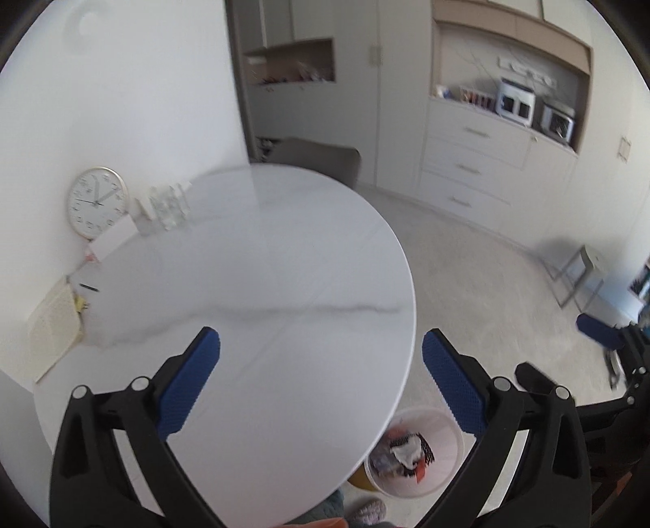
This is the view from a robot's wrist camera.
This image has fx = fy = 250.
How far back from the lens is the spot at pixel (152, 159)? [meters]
0.733
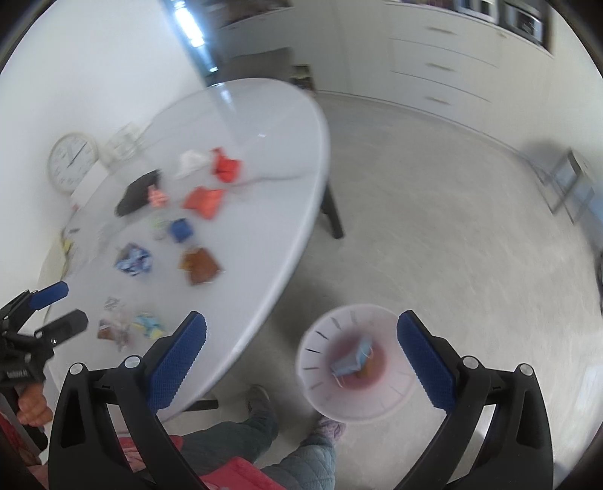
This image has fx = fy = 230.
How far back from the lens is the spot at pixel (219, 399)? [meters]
0.877
